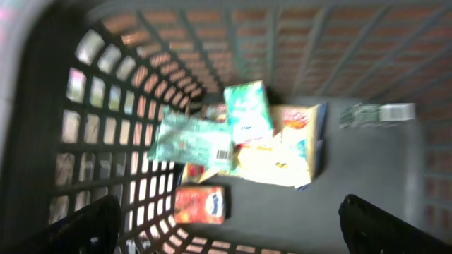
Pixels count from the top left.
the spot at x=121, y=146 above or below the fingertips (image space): above
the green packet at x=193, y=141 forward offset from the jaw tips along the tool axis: 19 centimeters
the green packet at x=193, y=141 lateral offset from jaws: 4 centimeters left
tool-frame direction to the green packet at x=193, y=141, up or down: down
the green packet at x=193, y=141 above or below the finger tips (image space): above
